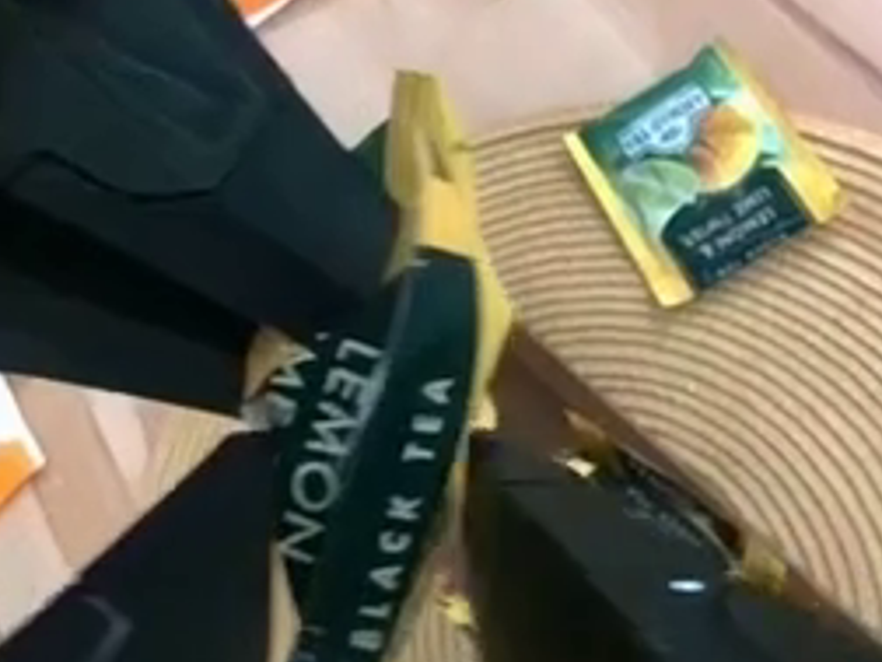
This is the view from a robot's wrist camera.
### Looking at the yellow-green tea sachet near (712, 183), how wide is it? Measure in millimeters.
65 mm

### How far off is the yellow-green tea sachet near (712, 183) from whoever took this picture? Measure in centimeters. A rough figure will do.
38 cm

